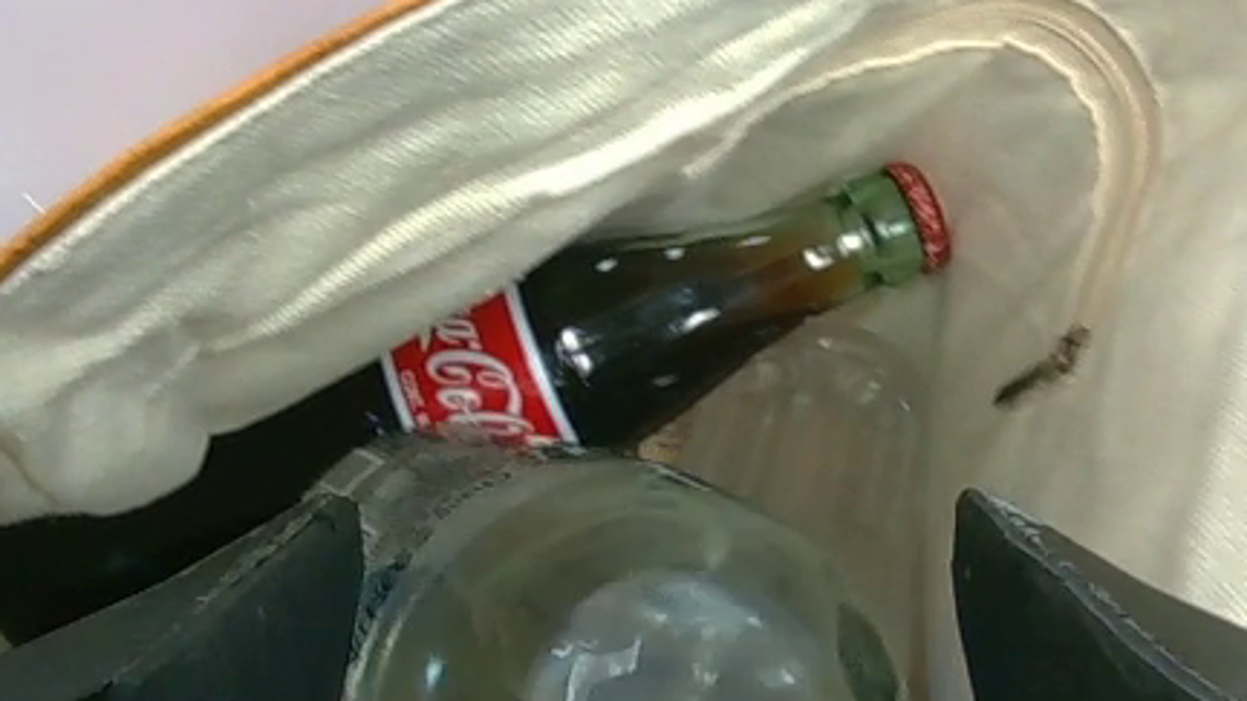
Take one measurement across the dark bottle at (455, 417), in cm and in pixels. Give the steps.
Real size ≈ 23.9 cm
Opposite edges: (7, 637), (928, 186)
Apparent size = √((928 − 7)² + (637 − 186)²) = 1025 px
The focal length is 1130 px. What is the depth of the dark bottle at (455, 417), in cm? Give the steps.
Distance = focal length × real size / apparent size = 1130 × 23.9 / 1025 = 26.3 cm
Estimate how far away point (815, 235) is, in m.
0.275
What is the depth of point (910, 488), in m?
0.282
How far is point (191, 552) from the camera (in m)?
0.262
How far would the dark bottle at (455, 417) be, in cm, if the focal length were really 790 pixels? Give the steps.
Distance = focal length × real size / apparent size = 790 × 23.9 / 1025 = 18.4 cm
